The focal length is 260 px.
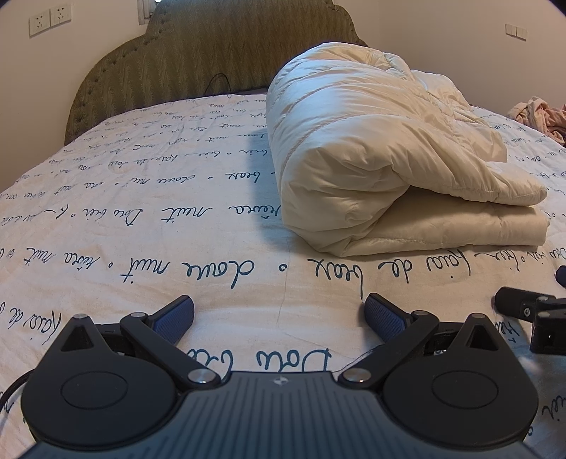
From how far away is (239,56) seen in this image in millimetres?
972

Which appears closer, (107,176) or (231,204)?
(231,204)

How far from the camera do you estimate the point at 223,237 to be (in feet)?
0.618

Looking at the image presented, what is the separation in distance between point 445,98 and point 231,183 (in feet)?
0.835

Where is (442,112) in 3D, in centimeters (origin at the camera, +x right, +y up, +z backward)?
(15.7, 12.0, -20.1)

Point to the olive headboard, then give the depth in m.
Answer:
[212, 60], 0.899 m

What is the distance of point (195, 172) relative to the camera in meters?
0.277

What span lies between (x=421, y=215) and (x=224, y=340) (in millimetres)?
146

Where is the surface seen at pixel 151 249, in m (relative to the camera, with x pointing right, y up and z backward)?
(-0.095, -0.009, -0.180)

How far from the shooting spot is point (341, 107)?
156mm

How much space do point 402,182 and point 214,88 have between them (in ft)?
3.539

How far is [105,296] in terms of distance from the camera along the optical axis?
142mm

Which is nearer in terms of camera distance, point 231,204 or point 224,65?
point 231,204

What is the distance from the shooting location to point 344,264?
0.167 m

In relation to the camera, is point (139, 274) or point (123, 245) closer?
point (139, 274)

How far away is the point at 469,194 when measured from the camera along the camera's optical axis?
0.491 feet

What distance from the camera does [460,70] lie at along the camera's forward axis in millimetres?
1313

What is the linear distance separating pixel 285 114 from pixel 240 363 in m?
0.177

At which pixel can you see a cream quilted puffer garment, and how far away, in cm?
(382, 155), 13.1 cm
